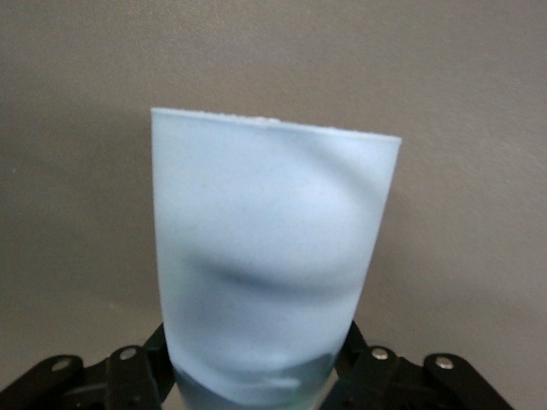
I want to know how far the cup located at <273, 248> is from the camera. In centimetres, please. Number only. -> 8.4
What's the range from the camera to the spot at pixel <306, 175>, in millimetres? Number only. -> 76
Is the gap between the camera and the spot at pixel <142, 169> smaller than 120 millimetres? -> No.
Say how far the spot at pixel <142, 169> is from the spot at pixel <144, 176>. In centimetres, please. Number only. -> 0.4
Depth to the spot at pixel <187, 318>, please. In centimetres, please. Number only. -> 9.8
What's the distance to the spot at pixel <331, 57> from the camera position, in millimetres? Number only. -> 171
